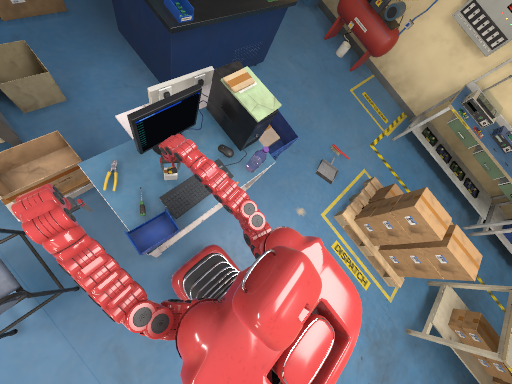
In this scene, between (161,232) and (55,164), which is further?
(55,164)

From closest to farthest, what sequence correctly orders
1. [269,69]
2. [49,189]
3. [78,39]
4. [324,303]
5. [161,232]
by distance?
[49,189], [324,303], [161,232], [78,39], [269,69]

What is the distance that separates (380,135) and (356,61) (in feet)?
4.611

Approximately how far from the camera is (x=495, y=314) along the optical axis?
115.16 inches

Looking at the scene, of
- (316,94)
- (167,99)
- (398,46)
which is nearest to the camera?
(167,99)

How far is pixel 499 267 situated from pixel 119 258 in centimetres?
508.4

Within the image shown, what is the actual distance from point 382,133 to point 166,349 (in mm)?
3680

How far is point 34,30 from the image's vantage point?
74.15 inches

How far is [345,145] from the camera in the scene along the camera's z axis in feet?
9.421

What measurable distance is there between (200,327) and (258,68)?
2910 mm

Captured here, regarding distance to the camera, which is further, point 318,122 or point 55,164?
point 318,122

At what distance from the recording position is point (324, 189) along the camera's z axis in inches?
98.95

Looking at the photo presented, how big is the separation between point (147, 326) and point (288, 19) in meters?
4.096

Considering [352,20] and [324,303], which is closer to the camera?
[324,303]

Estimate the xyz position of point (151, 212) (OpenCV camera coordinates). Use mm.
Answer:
(-558, 110, 1144)

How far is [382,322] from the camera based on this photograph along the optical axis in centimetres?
225.2

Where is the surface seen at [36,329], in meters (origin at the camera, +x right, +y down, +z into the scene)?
(-1.376, 0.862, 1.343)

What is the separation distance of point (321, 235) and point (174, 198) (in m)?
1.666

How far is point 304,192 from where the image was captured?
2397mm

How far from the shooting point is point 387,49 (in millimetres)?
3001

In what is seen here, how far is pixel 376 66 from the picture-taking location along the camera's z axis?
356.6 cm

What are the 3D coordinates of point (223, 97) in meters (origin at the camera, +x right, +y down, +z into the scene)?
(-0.189, -0.551, 1.249)

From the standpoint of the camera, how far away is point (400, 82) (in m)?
3.454
